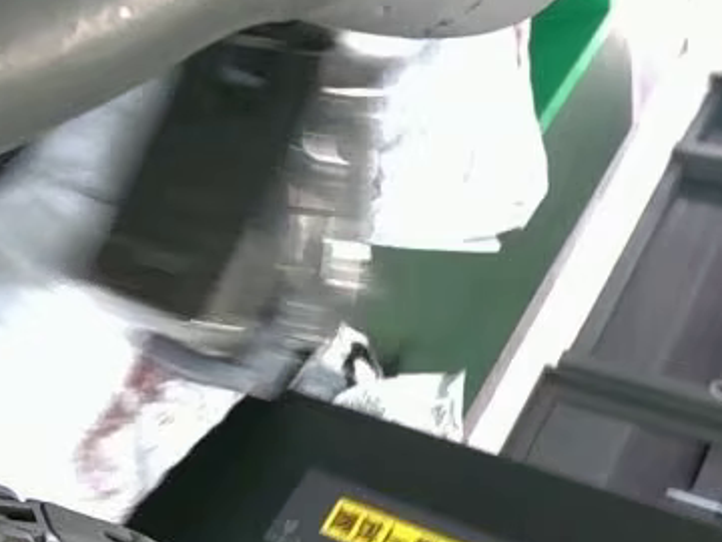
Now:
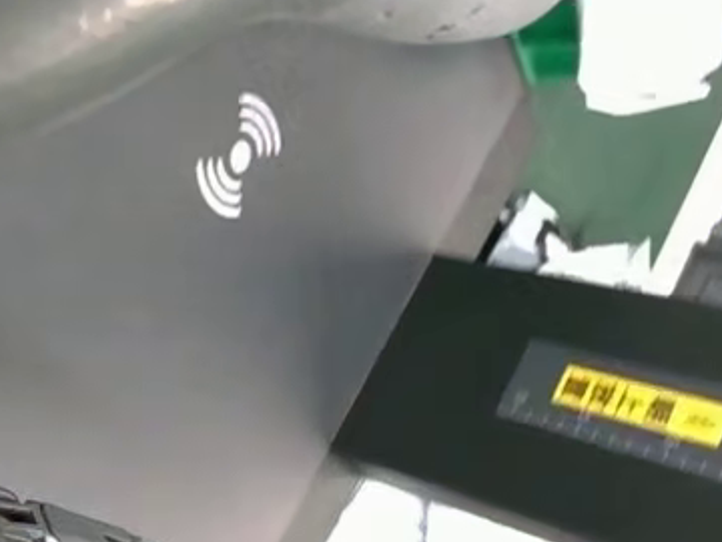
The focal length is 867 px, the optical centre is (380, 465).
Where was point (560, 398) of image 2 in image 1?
[328, 530]
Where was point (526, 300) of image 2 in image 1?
[310, 428]
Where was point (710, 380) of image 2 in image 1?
[473, 526]
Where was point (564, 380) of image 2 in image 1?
[334, 513]
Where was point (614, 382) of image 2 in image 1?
[382, 519]
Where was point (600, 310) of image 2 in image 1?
[380, 445]
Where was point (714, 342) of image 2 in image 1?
[480, 488]
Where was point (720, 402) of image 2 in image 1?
out of view
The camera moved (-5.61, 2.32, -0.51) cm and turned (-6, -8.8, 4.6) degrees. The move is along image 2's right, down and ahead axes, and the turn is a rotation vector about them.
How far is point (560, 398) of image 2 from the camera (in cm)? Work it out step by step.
Match in image 1: (328, 530)
Lens distortion: small
Without the rotation = (328, 530) rotated by (6, 8.8, -4.6) degrees = (463, 438)
Parallax in x = 463 - 560 = -97 px
Pixels from centre = 463 - 380 = 83 px
Depth = (focal length * move right - pixels from centre * move ahead) / parallax = (867 * (-5.61) - 83 * (-0.51)) / (-97) = (-4863.87 - (-42.33)) / (-97) = -4821.54 / (-97) = 49.7 cm
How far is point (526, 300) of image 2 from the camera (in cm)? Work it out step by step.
Match in image 1: (310, 428)
Lens distortion: small
Without the rotation = (310, 428) rotated by (6, 8.8, -4.6) degrees = (437, 337)
Parallax in x = 437 - 526 = -89 px
Pixels from centre = 437 - 380 = 57 px
Depth = (focal length * move right - pixels from centre * move ahead) / parallax = (867 * (-5.61) - 57 * (-0.51)) / (-89) = (-4863.87 - (-29.07)) / (-89) = -4834.8 / (-89) = 54.3 cm
